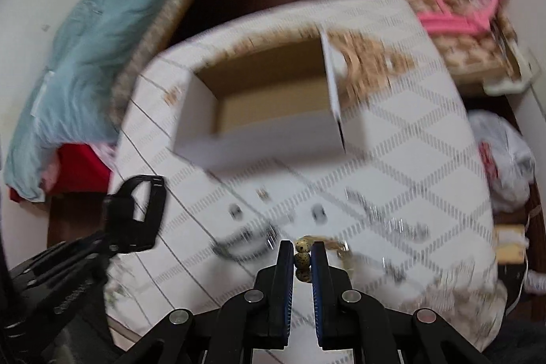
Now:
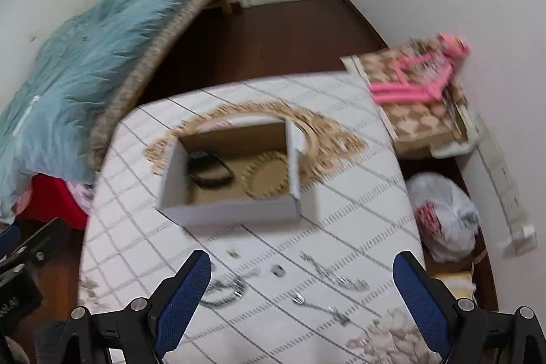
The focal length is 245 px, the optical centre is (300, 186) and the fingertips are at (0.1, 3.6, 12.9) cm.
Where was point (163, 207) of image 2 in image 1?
[178, 144]
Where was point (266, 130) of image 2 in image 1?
[298, 50]
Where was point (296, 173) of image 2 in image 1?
[336, 90]
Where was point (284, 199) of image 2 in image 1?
[324, 120]
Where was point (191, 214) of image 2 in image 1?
[213, 150]
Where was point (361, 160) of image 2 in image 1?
[412, 81]
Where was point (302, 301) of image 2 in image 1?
[347, 252]
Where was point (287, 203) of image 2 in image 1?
[328, 125]
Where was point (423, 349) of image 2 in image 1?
[486, 316]
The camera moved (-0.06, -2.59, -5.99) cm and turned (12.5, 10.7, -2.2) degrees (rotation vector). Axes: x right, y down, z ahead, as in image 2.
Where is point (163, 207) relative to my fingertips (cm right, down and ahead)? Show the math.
Same point in image 1: (178, 144)
Lens distortion: too large to triangulate
Depth ≈ 28.2 cm
Right of the camera ≈ -18.0 cm
Down from the camera ≈ 2.7 cm
From the fingertips = (right, down, depth) - fingertips = (-18.0, 2.7, 28.2) - (0.1, 3.6, 12.9) = (-18.1, -0.9, 15.3) cm
Would the fingertips close on that exact spot? no
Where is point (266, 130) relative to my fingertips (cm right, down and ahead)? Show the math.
Same point in image 1: (298, 50)
Lens distortion: too large to triangulate
Depth ≈ 33.6 cm
Right of the camera ≈ -4.8 cm
Down from the camera ≈ -7.9 cm
From the fingertips = (right, down, depth) - fingertips = (-4.8, -7.9, 33.6) - (0.1, 3.6, 12.9) = (-4.9, -11.5, 20.7) cm
Would the fingertips close on that exact spot? no
